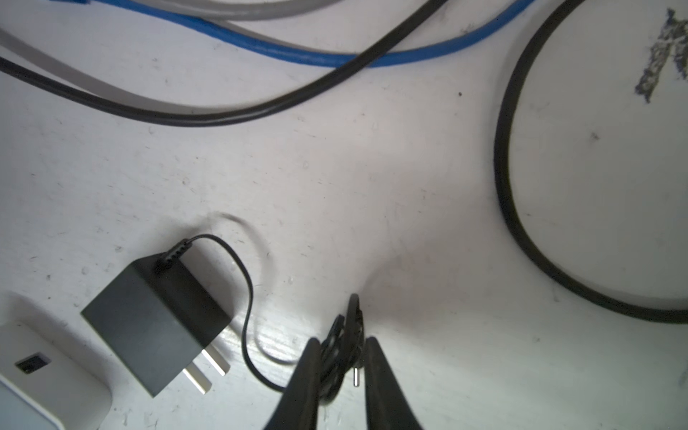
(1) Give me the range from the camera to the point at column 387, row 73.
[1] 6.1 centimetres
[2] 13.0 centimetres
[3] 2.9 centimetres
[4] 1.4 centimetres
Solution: 2
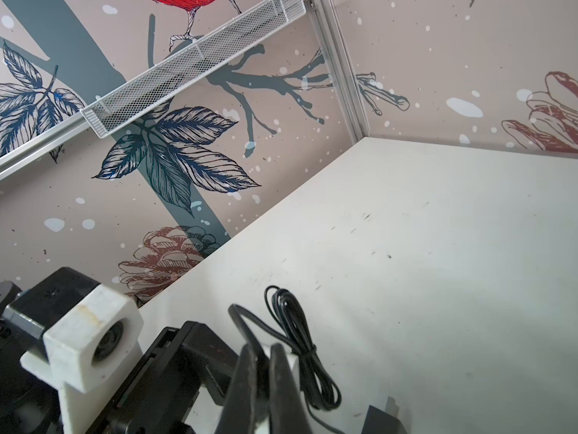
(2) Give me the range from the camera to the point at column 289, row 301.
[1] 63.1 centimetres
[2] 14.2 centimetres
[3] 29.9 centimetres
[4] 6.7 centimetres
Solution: 2
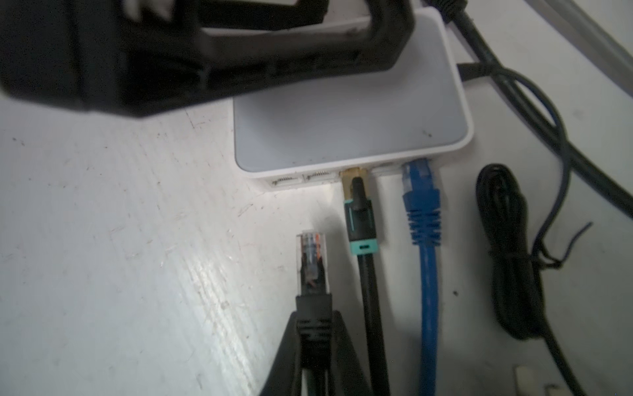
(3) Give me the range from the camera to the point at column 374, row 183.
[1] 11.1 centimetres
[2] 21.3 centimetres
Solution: 1
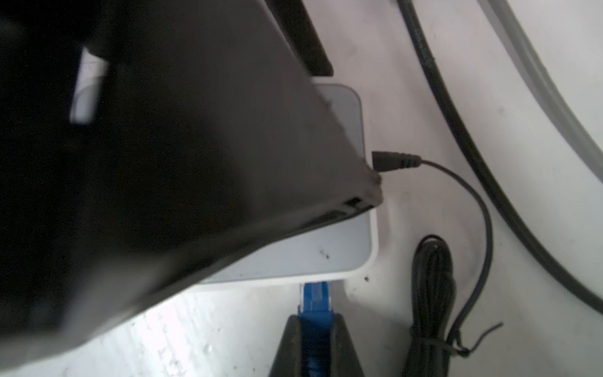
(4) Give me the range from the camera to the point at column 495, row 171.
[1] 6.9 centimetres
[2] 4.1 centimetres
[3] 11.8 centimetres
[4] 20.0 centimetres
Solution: 3
